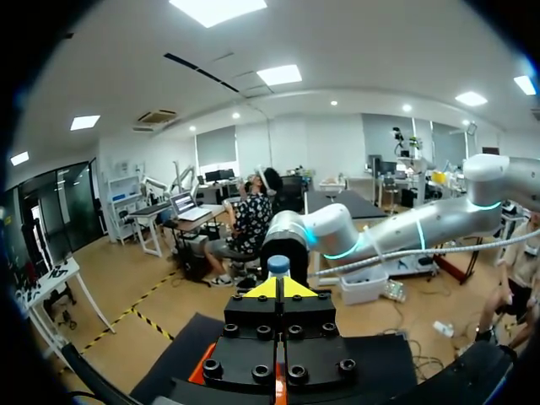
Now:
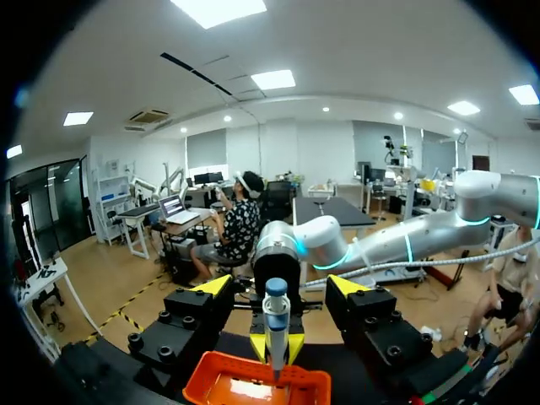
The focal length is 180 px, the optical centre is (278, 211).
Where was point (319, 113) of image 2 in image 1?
[327, 107]
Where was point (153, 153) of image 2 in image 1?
[163, 152]
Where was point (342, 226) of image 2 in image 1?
[353, 219]
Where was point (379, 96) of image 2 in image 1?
[386, 88]
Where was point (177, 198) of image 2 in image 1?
[188, 195]
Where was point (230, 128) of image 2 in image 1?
[239, 125]
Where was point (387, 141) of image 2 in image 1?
[396, 132]
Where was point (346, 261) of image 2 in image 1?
[357, 250]
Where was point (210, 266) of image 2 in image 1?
[223, 261]
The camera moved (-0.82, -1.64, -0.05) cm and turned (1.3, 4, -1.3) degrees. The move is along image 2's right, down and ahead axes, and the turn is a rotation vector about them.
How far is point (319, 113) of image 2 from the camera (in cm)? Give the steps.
Same point in image 1: (327, 107)
Lens distortion: too large to triangulate
Depth ~ 382.7 cm
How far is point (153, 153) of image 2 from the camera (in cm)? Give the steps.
Same point in image 1: (163, 152)
Lens distortion: too large to triangulate
Depth ~ 405.7 cm
